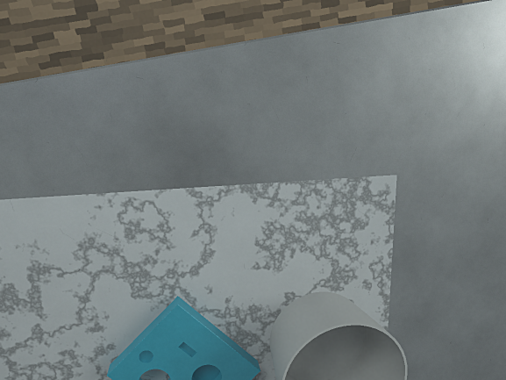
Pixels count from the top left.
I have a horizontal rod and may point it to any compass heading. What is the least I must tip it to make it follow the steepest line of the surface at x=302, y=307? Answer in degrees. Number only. 84
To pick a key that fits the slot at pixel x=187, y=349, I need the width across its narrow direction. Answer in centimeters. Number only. 0.7
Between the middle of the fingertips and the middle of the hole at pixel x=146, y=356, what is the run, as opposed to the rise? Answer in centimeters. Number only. 14.0
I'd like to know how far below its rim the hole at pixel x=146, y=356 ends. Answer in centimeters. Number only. 0.4
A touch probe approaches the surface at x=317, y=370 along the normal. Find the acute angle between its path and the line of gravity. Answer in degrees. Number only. 0
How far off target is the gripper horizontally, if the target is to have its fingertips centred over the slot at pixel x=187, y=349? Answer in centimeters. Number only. 12.2
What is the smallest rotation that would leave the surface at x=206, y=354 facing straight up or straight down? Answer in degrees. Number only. 0
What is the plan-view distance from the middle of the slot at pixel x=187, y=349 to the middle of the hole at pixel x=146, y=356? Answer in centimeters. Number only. 4.0
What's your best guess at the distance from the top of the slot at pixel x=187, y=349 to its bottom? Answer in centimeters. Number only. 0.4
